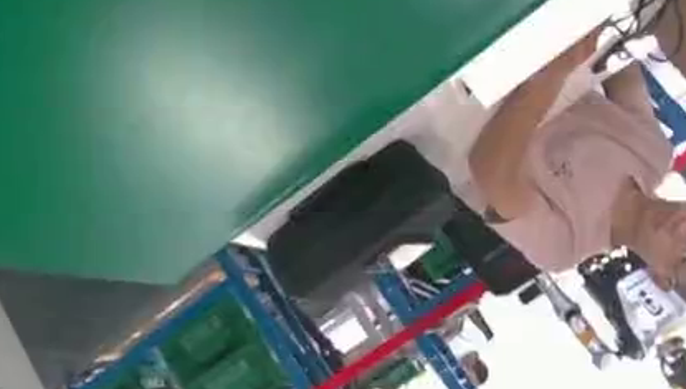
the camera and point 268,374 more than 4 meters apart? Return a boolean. false
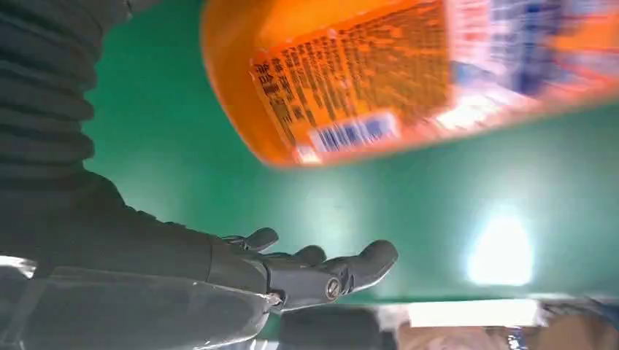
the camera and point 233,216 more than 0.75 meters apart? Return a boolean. false
